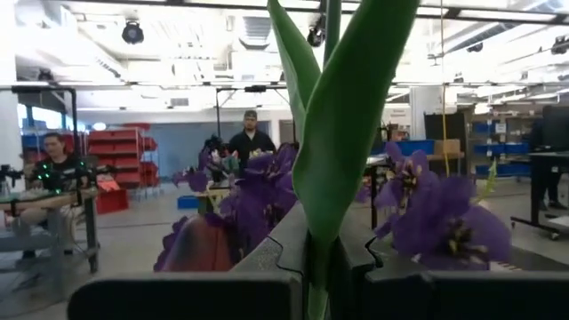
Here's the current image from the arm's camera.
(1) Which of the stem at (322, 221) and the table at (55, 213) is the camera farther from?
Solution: the table
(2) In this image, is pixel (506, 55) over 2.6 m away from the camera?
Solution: yes
